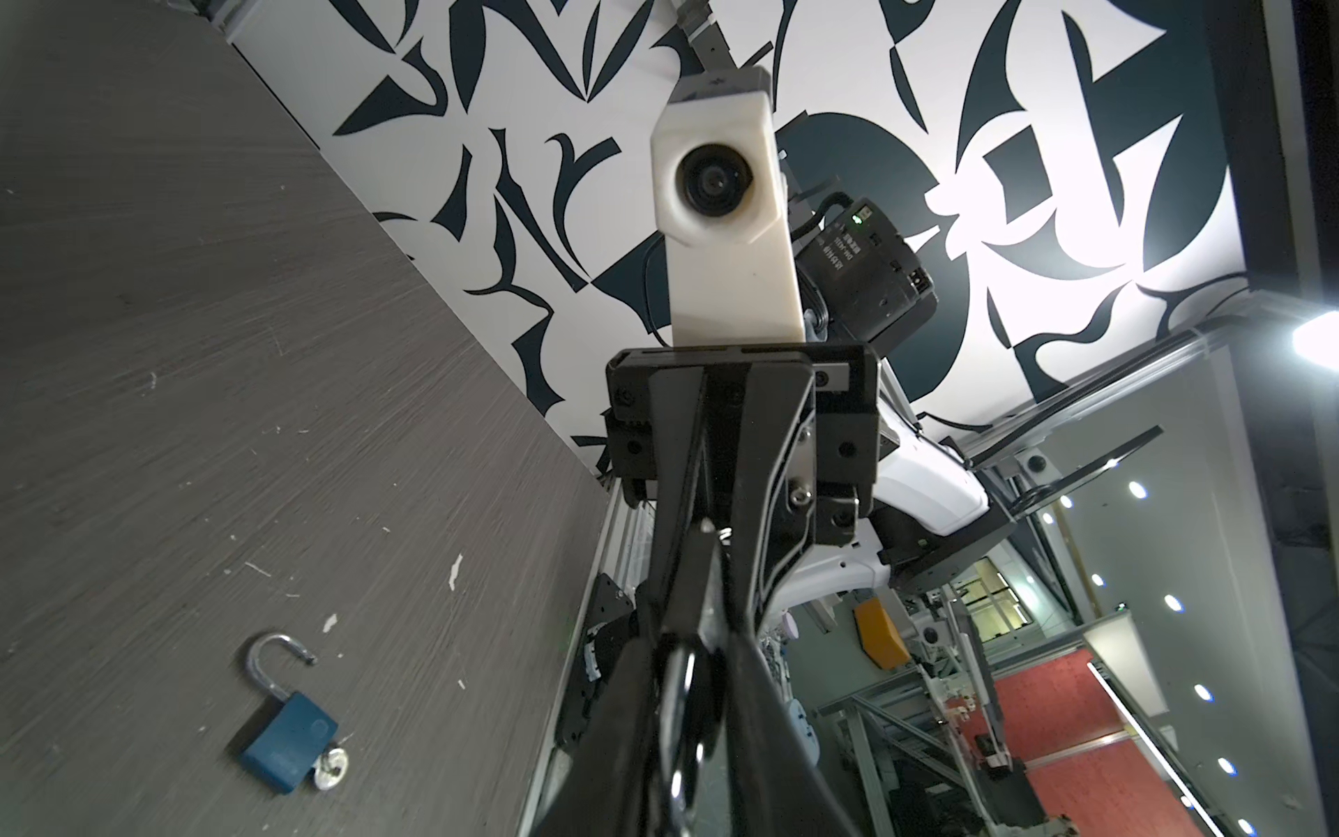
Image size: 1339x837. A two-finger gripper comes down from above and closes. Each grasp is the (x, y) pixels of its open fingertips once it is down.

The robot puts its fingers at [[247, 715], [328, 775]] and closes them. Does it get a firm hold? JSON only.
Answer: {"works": true}

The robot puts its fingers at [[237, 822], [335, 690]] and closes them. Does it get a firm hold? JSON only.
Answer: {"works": true}

